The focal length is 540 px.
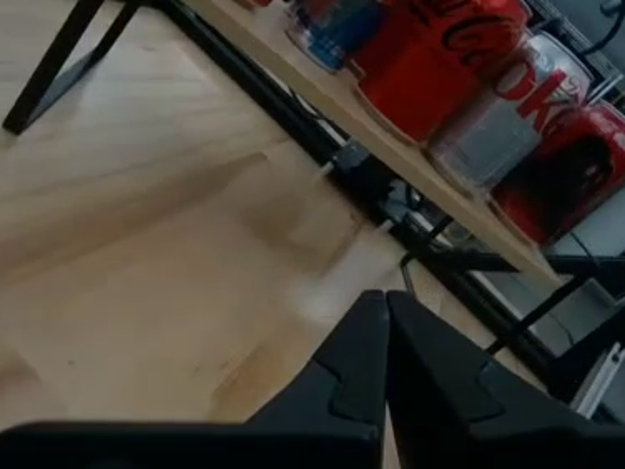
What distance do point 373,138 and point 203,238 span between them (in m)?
0.149

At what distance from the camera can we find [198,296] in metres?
0.359

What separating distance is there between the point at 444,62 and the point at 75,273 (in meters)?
0.269

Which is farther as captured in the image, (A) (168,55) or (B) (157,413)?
(A) (168,55)

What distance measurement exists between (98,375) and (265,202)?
11.13 inches

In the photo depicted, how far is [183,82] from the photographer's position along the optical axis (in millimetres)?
601

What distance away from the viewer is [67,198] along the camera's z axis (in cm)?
34.2

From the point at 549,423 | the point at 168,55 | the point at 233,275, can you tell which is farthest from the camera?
the point at 168,55

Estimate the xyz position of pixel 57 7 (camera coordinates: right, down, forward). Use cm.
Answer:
(-24.4, -21.8, 52.0)

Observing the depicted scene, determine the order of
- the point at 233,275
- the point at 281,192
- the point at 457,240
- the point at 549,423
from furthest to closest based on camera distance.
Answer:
the point at 457,240, the point at 281,192, the point at 233,275, the point at 549,423

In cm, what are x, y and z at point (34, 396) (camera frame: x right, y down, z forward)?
(-12.1, 7.0, 23.9)

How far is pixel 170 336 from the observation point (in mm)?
318

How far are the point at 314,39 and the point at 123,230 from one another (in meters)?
0.186

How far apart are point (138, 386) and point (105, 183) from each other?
0.161 meters

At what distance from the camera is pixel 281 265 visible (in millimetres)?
464

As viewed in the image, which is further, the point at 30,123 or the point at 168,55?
the point at 168,55

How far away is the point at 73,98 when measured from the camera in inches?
16.84

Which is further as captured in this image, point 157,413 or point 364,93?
point 364,93

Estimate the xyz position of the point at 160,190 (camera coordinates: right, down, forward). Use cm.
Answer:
(-11.6, -3.4, 41.9)

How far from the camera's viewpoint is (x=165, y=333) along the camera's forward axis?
1.040ft

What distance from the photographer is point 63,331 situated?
10.74 inches

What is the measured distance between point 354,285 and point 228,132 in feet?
0.707

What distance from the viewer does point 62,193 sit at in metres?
0.343
